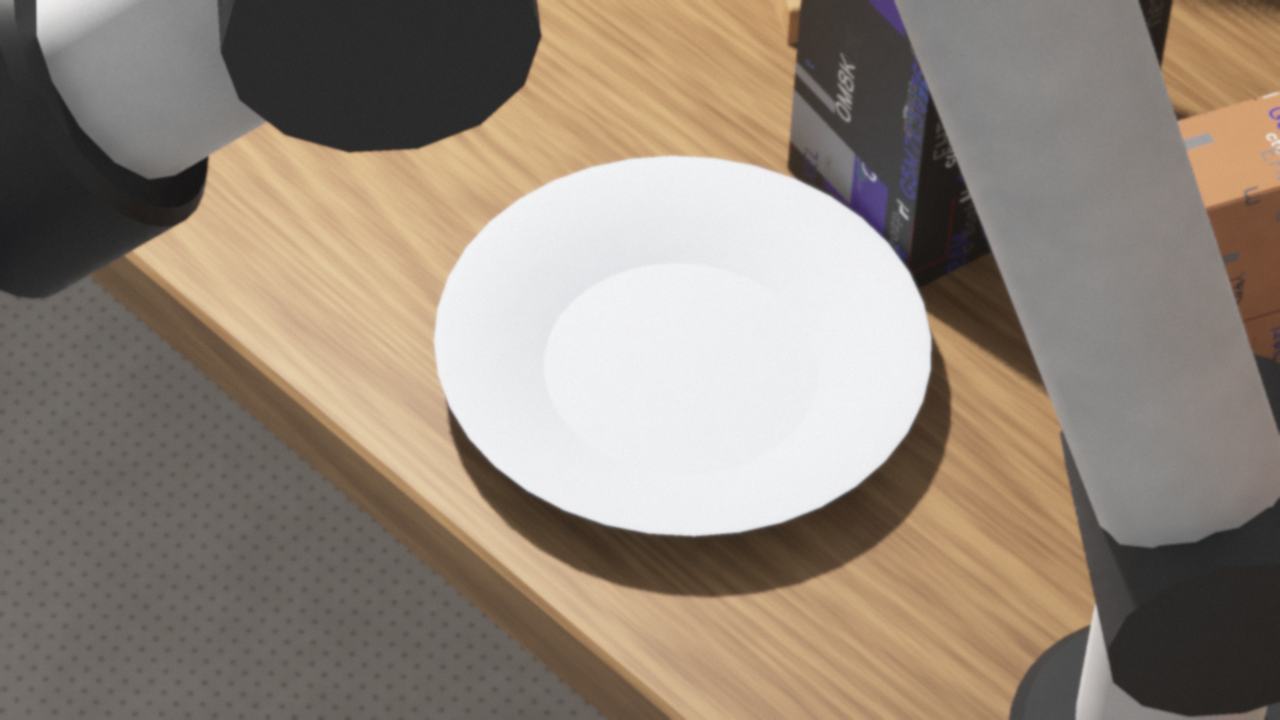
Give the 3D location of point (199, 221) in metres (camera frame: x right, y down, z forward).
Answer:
(-0.136, -0.043, 1.303)

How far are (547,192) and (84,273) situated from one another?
394 mm

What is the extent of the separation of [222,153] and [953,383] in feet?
0.79

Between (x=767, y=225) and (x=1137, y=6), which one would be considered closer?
(x=1137, y=6)

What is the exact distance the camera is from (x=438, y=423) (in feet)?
4.11

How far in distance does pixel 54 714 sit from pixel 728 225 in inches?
31.72

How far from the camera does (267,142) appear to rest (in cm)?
132.5

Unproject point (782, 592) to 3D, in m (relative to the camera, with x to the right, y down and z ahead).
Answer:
(0.041, 0.067, 1.217)

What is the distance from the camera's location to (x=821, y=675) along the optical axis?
1198 millimetres

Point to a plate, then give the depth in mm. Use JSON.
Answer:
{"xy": [682, 345], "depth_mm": 1271}

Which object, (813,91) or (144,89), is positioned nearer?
(144,89)

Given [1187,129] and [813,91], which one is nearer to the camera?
[1187,129]

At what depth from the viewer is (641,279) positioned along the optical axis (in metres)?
1.29

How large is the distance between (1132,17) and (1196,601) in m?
0.18

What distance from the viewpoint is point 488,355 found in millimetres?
1255

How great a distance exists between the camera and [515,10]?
0.85 m

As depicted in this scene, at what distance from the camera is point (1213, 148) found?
47.31 inches

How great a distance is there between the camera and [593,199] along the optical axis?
129.4cm
